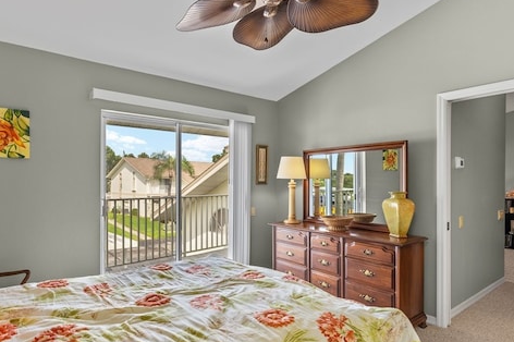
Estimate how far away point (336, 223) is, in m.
3.389
